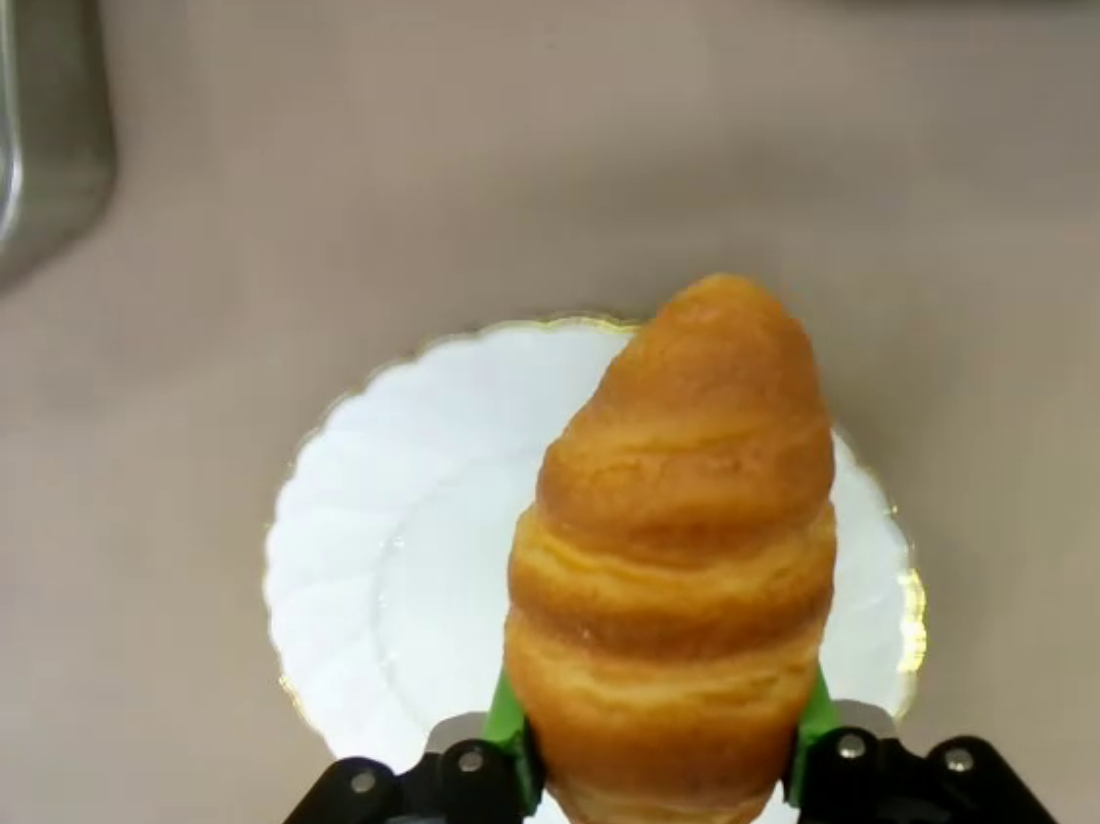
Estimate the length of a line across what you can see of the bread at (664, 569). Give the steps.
True size ≈ 5.2 cm
Edge pixels: (514, 538), (829, 604)
Apparent size = √((829 − 514)² + (604 − 538)²) = 322 px
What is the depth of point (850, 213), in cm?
17.9
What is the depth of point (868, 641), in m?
0.213
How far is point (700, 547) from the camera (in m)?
0.099
